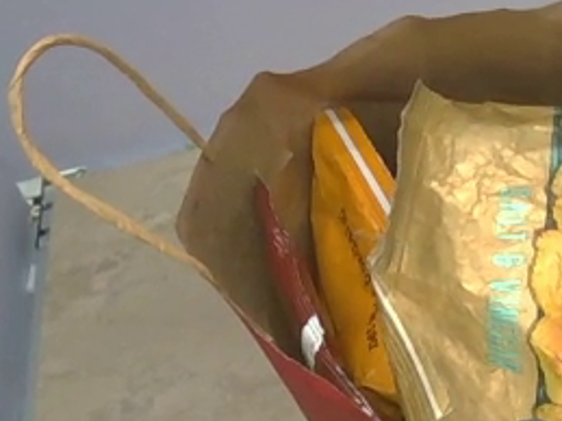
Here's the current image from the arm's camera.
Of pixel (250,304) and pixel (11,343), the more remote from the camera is pixel (11,343).
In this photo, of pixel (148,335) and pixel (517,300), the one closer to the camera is pixel (517,300).
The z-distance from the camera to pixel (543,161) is thirty-six centimetres.
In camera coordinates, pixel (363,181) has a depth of thirty-nine centimetres.
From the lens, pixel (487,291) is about thirty-three centimetres away.
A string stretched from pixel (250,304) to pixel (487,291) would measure ten centimetres.
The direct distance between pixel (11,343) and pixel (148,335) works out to fourteen centimetres.
